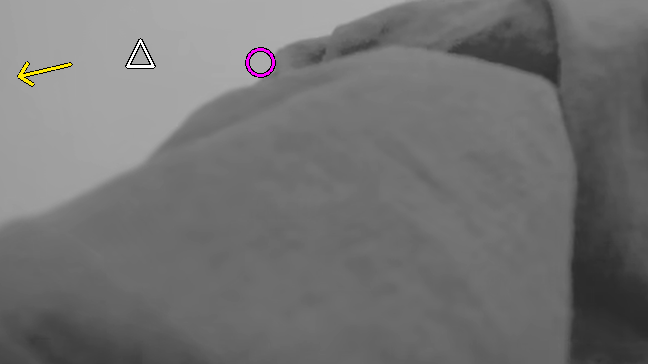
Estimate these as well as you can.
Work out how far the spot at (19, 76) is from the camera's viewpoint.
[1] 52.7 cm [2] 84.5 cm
2
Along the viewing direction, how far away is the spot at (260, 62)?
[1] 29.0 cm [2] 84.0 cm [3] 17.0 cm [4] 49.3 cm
2
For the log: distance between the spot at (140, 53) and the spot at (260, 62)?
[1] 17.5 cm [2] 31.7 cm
1
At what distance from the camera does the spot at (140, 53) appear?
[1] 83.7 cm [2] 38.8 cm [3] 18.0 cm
1
